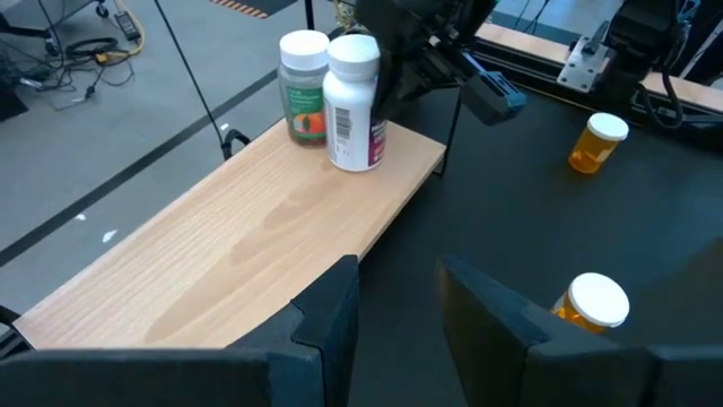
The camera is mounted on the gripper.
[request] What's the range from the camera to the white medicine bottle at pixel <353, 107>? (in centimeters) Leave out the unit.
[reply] 35.2
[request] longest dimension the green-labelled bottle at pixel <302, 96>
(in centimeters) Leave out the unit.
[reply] 11.9
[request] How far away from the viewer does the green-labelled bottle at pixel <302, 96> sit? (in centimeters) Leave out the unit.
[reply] 37.6
